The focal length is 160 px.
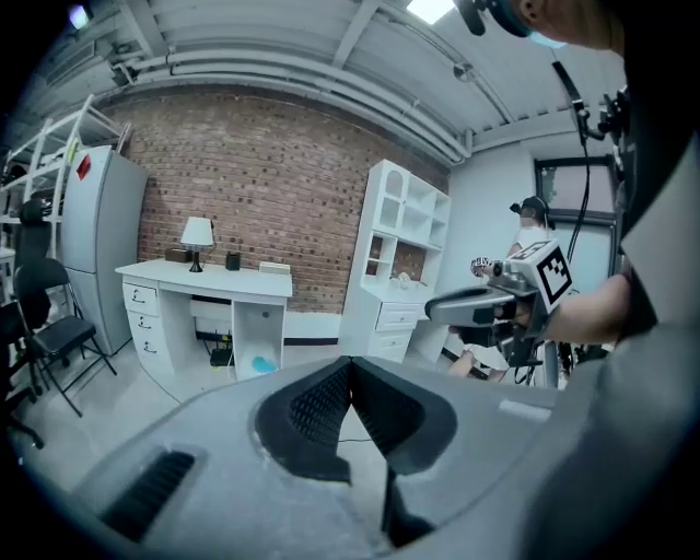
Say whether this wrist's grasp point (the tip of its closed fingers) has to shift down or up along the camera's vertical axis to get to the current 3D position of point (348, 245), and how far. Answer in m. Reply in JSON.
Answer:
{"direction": "up", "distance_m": 0.351}

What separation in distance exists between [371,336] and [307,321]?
721mm

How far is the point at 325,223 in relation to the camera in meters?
1.487

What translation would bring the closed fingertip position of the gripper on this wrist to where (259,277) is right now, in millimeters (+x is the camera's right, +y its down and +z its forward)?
(-661, -40, 1005)

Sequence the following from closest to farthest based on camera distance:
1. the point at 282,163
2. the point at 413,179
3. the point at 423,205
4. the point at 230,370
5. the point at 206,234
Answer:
the point at 206,234 → the point at 230,370 → the point at 282,163 → the point at 413,179 → the point at 423,205

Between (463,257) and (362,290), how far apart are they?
1.408m

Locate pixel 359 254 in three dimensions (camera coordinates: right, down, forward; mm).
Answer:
(89, -192, 1485)

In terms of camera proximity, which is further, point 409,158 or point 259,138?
point 409,158

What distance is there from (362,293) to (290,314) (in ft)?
2.410

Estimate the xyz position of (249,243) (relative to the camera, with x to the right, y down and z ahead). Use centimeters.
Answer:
(-84.7, -27.3, 126.7)

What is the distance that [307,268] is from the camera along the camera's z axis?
151.0 centimetres

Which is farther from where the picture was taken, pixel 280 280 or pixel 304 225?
pixel 304 225

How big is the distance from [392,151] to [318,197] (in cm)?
104.1

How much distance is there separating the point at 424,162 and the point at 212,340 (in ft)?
10.178

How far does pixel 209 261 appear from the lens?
1153 mm

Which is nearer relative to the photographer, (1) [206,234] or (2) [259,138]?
(1) [206,234]

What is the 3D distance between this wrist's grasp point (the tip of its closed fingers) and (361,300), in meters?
1.262

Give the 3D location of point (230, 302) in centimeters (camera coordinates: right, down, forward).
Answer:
(-98.9, 22.5, 118.6)

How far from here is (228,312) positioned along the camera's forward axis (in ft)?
3.864

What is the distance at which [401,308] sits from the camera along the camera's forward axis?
46.02 inches

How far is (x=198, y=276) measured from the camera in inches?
32.23

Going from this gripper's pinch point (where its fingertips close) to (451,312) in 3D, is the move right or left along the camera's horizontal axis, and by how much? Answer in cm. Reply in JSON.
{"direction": "right", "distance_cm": 11.2}

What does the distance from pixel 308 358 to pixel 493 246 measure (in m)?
2.235

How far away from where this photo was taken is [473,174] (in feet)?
5.379

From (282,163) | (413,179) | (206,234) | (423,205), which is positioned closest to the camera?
(206,234)

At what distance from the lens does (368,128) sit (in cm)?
142.1

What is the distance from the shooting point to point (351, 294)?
1542 millimetres
